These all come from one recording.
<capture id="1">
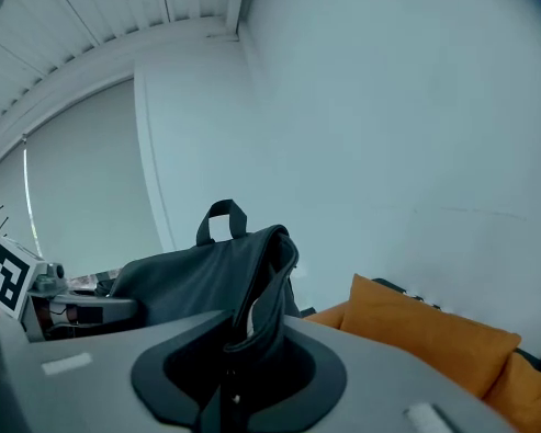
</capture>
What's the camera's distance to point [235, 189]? about 1.36 m
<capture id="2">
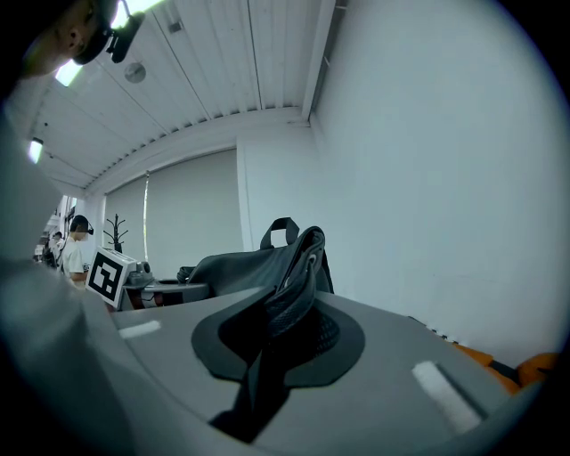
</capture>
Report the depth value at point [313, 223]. about 1.54 m
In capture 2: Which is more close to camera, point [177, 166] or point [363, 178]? point [363, 178]
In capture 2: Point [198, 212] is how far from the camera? about 1.72 m
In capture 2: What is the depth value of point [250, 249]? about 1.50 m
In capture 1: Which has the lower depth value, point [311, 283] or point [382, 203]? point [382, 203]
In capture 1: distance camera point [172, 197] about 1.21 m
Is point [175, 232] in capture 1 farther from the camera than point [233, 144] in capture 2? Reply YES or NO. NO
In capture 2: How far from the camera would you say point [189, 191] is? about 1.75 m
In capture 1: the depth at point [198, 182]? about 1.27 m
